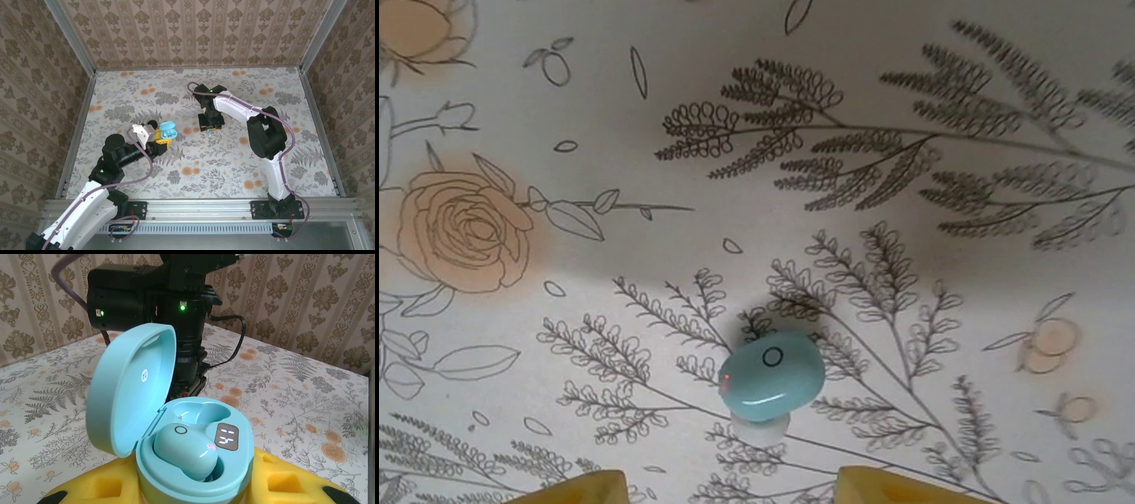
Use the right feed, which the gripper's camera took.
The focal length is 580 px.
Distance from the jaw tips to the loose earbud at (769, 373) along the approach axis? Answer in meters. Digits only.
0.023

